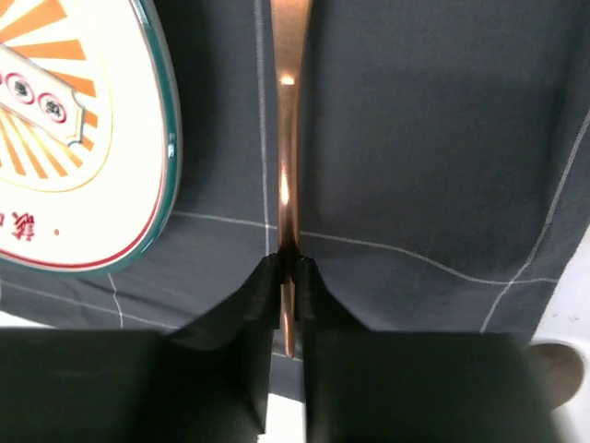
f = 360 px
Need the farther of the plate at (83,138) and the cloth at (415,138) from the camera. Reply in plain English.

Farther: the plate

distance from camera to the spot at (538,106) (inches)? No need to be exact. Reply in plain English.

It's roughly 4 in from the lens.

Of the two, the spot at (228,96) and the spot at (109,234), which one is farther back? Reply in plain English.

The farther one is the spot at (109,234).

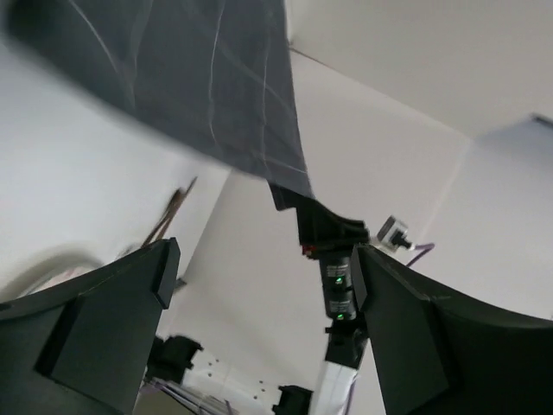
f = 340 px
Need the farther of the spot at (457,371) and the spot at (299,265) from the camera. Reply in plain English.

Farther: the spot at (299,265)

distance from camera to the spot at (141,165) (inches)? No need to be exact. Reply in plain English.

It's roughly 18 in from the lens.

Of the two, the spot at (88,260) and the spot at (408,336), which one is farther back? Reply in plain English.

The farther one is the spot at (88,260).

